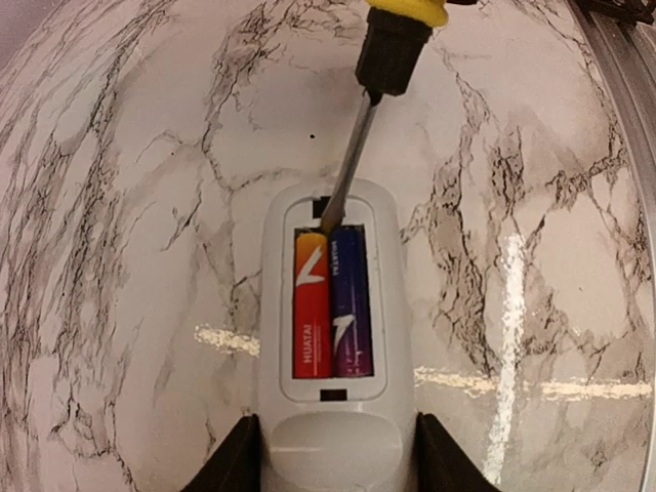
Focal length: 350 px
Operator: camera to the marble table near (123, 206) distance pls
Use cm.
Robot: 14.8 cm
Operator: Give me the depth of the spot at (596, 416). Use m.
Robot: 0.088 m
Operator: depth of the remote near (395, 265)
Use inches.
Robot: 4.0 in
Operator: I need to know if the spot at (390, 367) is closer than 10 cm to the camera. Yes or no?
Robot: yes
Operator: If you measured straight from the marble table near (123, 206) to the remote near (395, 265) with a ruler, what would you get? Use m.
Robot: 0.133 m
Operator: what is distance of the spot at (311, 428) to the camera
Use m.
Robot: 0.079 m
